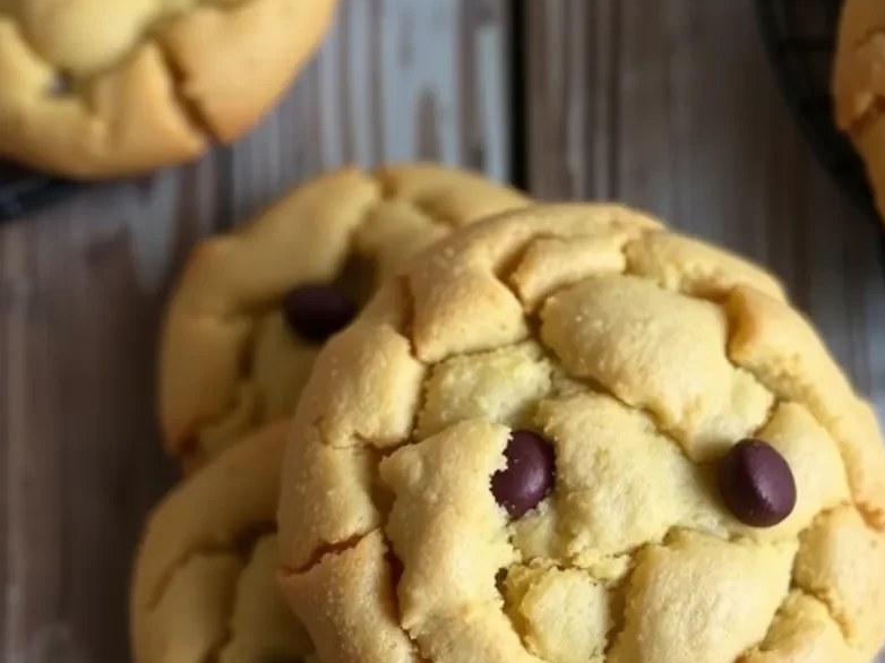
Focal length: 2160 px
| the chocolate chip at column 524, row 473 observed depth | 27.1 centimetres |
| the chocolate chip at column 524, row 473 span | 1.1 centimetres |
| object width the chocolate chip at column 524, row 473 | 0.7 centimetres |
